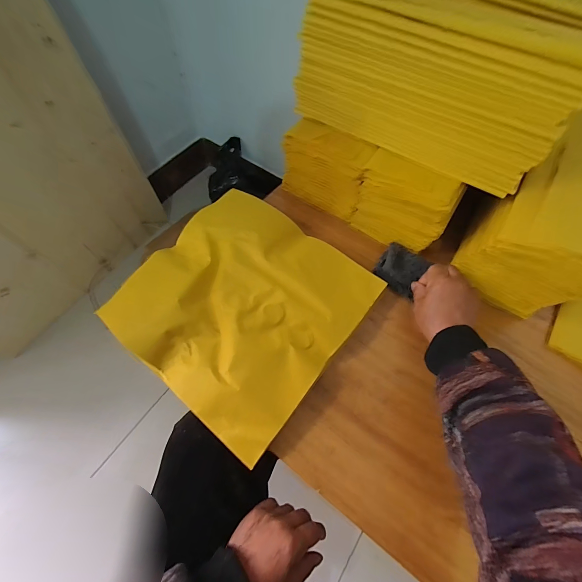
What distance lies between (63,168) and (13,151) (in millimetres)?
99

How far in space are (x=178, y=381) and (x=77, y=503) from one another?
1.058 meters

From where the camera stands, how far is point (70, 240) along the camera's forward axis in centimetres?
80.1

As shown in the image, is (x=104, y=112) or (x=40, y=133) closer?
(x=40, y=133)

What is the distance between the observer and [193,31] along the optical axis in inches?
34.60

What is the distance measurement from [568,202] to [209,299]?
44.6 cm

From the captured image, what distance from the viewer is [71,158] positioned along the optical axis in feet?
2.364

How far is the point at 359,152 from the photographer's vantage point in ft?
1.337

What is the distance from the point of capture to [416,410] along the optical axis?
0.361 m

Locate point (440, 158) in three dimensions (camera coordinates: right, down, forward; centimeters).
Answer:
(18.9, -16.8, 37.2)

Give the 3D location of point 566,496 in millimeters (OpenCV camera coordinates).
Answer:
(195, 145, 208)

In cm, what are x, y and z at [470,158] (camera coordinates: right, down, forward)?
(21.8, -16.2, 35.6)

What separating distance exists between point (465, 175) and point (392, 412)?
1.029ft

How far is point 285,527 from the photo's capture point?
32.7 centimetres

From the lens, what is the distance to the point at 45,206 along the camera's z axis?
713mm

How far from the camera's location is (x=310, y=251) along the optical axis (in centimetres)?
43.4

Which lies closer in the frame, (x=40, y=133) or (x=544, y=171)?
(x=544, y=171)

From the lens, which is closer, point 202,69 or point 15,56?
point 15,56

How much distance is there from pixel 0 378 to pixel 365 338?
1022 mm

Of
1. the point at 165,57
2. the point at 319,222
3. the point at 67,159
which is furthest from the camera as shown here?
the point at 165,57

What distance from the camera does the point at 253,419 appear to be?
331 mm

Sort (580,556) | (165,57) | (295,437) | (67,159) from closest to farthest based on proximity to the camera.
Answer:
(580,556) < (295,437) < (67,159) < (165,57)

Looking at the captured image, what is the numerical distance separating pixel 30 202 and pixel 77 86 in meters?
0.287
